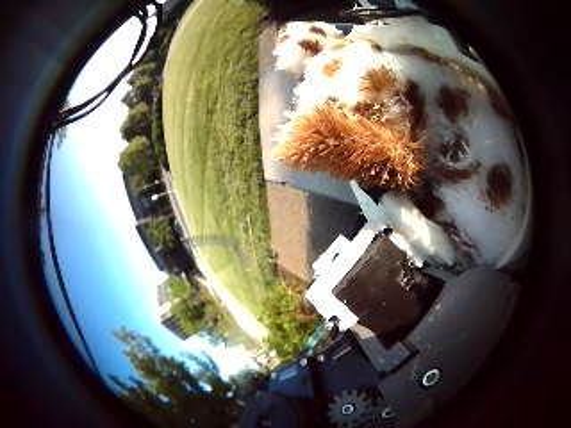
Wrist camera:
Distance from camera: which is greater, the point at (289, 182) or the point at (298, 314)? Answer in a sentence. Depth comparison of the point at (289, 182) and the point at (298, 314): the farther is the point at (298, 314).
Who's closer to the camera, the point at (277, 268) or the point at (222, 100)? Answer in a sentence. Of the point at (277, 268) and the point at (222, 100), the one in front from the camera's view is the point at (222, 100).
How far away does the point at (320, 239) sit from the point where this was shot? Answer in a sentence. The z-distance from the camera to the point at (320, 239) is 1.38 m.
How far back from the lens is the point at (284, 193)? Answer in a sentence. The picture puts the point at (284, 193) at a depth of 1.48 m.
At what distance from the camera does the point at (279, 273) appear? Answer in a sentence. Measured from the camera, the point at (279, 273) is 2.26 m away.
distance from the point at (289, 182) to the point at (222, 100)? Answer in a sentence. The straight-line distance between the point at (289, 182) and the point at (222, 100) is 1.97 m.
